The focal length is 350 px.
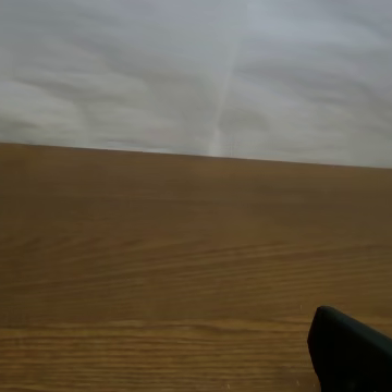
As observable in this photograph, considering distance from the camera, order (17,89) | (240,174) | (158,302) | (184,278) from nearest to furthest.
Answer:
(158,302), (184,278), (17,89), (240,174)

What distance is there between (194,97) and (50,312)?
0.441 metres

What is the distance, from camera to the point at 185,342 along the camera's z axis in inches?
12.08

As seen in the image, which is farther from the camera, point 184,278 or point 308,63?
point 308,63

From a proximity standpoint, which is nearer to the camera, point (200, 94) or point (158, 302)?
point (158, 302)

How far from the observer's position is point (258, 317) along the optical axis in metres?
0.355

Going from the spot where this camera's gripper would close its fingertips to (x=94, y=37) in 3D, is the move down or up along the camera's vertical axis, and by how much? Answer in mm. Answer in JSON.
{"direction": "up", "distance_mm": 279}

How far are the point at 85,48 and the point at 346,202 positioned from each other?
492 mm

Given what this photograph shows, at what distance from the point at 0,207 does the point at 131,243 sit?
0.170 m

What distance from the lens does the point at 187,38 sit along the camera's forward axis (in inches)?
22.20

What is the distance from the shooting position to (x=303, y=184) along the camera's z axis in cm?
65.5

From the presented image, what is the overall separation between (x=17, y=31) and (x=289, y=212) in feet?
1.590

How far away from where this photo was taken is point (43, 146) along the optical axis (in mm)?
573

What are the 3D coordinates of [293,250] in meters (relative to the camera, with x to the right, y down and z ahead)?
(0.120, 0.068, 0.471)

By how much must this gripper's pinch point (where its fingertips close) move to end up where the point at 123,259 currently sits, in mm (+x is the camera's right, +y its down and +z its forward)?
(-63, 34, 282)

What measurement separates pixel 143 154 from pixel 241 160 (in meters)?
0.191

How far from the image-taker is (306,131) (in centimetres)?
71.9

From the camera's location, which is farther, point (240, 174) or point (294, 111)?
point (294, 111)

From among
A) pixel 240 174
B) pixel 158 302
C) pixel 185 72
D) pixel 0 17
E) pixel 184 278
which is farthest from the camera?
pixel 240 174

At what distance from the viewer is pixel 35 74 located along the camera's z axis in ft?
1.711

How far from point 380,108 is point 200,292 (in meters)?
0.569

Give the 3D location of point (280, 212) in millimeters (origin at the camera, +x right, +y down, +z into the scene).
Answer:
(122, 25, 549)

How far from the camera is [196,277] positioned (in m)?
0.383

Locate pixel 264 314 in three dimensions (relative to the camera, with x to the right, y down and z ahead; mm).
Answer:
(65, 116, 360)

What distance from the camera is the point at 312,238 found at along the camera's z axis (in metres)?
0.503

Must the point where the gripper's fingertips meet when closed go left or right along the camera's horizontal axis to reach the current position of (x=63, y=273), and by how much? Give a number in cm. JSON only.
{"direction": "left", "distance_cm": 11.6}

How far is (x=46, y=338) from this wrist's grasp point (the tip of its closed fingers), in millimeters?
223
